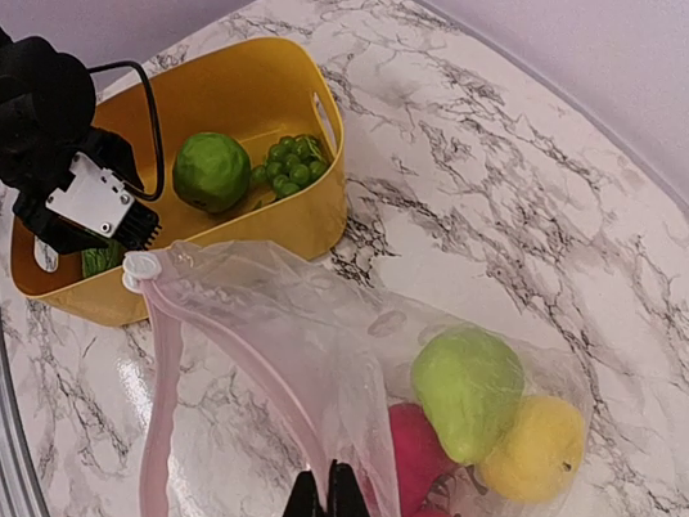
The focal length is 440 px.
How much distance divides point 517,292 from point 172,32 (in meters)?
0.681

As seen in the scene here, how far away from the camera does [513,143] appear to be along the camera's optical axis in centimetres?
43.2

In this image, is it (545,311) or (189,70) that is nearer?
(545,311)

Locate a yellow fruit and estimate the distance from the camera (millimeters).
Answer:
(536, 448), 236 millimeters

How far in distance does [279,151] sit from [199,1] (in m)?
0.453

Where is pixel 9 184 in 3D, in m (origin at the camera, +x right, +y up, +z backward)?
(-0.258, 0.059, -0.271)

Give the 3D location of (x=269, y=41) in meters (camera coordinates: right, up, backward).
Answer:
(-0.068, 0.205, -0.381)

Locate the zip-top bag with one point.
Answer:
(296, 346)

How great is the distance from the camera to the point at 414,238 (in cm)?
39.8

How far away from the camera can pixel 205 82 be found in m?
0.408

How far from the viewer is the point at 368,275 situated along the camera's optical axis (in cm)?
38.8

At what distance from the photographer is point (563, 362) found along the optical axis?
328mm

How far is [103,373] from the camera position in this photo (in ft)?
1.239

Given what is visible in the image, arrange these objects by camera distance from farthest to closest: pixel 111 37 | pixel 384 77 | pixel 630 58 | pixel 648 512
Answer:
pixel 111 37, pixel 384 77, pixel 630 58, pixel 648 512

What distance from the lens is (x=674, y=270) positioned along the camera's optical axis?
0.344 metres

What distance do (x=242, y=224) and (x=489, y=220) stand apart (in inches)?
8.86

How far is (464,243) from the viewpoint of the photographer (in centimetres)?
38.9

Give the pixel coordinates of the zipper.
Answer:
(157, 435)

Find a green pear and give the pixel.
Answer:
(465, 390)

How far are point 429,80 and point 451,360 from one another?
0.363m

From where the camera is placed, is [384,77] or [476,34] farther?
[476,34]
